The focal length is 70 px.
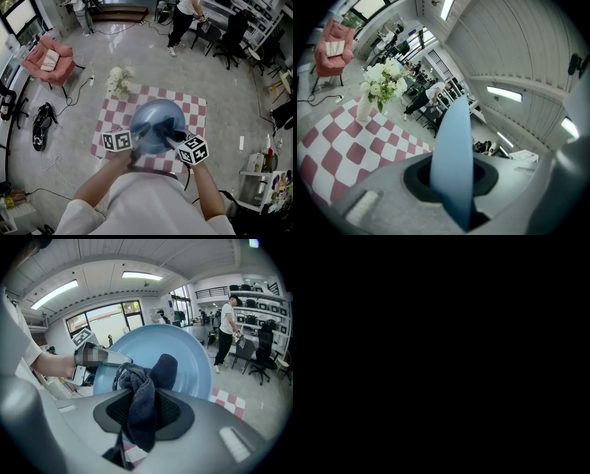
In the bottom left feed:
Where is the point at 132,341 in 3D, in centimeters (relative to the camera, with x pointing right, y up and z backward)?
(-3.4, 3.5, -18.8)

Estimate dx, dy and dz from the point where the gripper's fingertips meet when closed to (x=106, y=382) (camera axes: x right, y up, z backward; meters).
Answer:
(-0.086, -0.017, -0.046)

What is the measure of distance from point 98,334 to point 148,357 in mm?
3342

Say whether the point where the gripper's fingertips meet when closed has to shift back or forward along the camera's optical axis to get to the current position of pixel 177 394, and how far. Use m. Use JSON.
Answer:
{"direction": "back", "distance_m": 0.032}

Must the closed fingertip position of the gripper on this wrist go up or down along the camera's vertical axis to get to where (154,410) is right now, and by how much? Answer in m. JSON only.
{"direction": "down", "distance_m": 0.030}

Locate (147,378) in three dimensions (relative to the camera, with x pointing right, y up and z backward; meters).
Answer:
(0.004, -0.035, -0.097)

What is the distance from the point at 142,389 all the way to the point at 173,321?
4.700 meters

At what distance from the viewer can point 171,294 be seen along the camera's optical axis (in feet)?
11.595

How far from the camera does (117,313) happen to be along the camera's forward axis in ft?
9.360

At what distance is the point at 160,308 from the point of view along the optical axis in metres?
3.068

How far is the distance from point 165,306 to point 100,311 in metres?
3.467

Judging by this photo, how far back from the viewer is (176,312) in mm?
3876

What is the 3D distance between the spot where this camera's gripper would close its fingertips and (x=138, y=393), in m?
0.021

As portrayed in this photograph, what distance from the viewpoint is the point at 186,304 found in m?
4.446

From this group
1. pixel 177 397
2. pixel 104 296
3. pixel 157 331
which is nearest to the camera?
pixel 177 397

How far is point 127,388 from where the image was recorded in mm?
95

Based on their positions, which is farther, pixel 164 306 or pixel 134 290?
pixel 164 306

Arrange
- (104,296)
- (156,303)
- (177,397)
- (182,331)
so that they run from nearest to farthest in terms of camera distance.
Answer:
1. (177,397)
2. (182,331)
3. (104,296)
4. (156,303)

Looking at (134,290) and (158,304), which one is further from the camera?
(158,304)

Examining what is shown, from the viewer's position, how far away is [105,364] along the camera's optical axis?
0.500 feet

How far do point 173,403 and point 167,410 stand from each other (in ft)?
0.067

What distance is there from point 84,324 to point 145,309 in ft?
9.422

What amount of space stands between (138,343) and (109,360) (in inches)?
3.29

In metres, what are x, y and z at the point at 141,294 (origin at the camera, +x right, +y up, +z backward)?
(-0.160, 2.904, -2.784)

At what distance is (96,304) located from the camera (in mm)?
2145

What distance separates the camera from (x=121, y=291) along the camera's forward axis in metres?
2.271

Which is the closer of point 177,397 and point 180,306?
point 177,397
